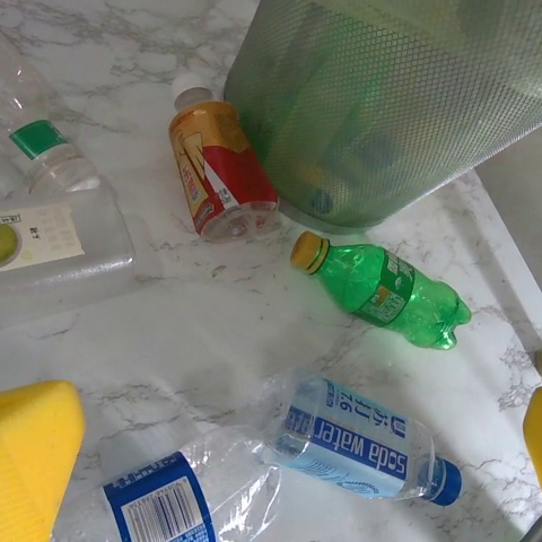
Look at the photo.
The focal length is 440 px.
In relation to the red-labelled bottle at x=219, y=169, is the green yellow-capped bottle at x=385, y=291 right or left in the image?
right
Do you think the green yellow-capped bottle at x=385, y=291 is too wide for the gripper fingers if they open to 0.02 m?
yep
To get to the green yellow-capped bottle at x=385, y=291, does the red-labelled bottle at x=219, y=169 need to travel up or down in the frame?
down
